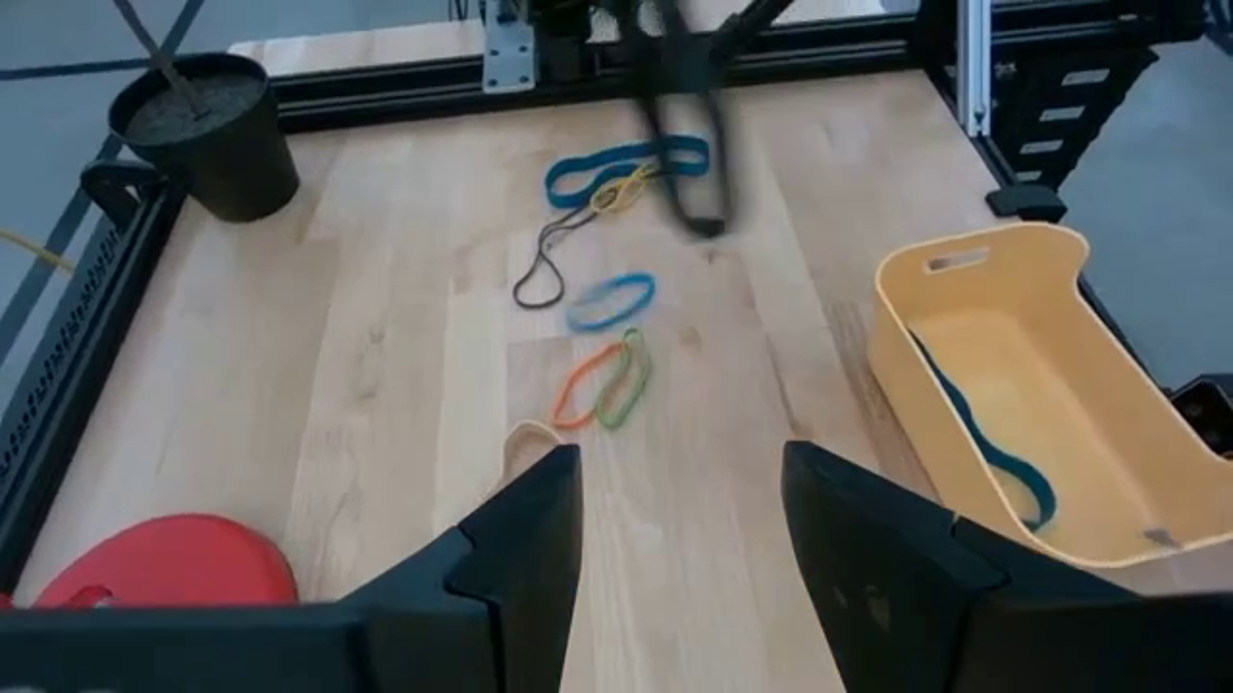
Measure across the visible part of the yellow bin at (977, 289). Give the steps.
Real size ≈ 21.8 cm
Opposite edges: (929, 244), (1139, 561)
Apparent size = sqrt((1139 - 929)^2 + (561 - 244)^2) = 380 px
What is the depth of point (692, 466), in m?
0.400
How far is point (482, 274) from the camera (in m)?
0.500
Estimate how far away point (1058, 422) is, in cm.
40.0
